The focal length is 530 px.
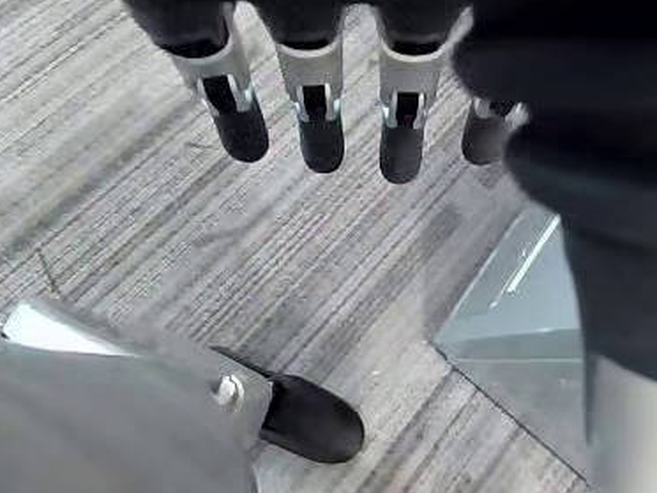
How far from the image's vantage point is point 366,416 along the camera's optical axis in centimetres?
56.4

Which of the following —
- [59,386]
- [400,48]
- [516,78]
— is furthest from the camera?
[59,386]

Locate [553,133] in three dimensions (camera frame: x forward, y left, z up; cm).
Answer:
(5.3, -2.3, 1.1)

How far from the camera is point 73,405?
0.185 m

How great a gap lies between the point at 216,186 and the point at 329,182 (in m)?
0.124

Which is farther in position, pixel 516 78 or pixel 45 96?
pixel 45 96

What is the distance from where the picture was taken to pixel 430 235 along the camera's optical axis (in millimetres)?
622

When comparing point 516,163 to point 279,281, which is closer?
point 516,163

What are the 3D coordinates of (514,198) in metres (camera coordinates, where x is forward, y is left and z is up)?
(0.653, -0.233, 0.059)

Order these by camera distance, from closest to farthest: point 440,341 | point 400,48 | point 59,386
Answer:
point 400,48 → point 59,386 → point 440,341

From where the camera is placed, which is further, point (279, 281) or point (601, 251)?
point (279, 281)

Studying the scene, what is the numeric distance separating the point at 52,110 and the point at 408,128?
0.525 meters

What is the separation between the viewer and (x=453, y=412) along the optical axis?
22.83 inches

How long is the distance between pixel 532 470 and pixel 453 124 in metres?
0.419

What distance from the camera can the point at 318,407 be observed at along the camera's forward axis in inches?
20.84

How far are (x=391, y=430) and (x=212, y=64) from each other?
0.505 meters

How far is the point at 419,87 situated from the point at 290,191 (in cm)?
47.5

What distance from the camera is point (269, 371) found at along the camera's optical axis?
0.541 metres

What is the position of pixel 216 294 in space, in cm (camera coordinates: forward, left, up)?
(56.6, 11.6, -5.0)

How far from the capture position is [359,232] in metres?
0.607

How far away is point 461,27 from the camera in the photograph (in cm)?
23.2

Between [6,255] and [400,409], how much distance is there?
1.384 feet

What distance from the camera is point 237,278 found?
0.573m
